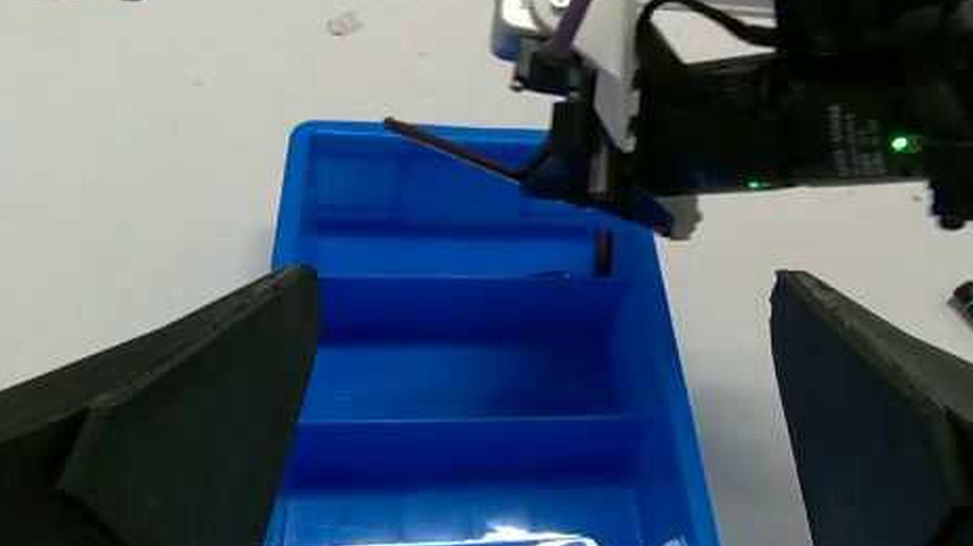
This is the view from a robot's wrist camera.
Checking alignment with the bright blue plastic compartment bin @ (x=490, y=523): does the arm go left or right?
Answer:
Left.
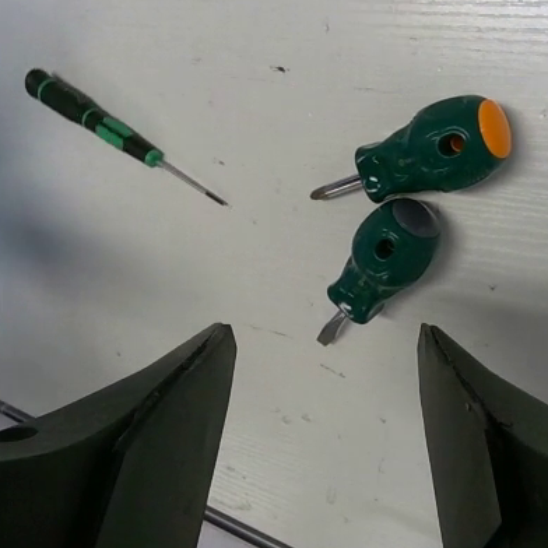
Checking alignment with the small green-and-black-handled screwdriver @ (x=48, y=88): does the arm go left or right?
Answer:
Left.
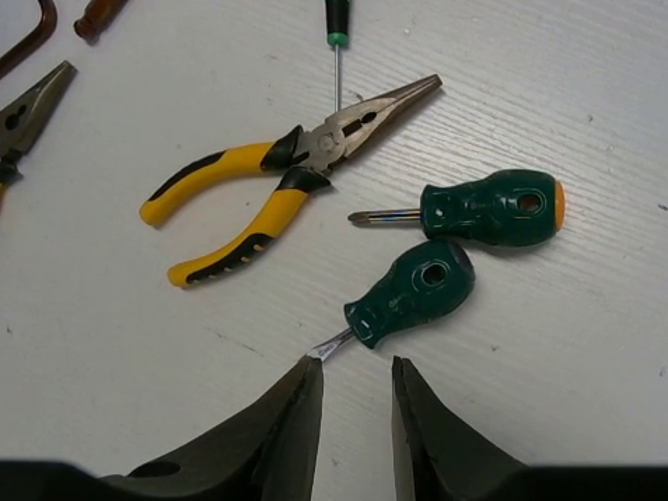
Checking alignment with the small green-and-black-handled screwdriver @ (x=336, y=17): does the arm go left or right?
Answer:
Left.
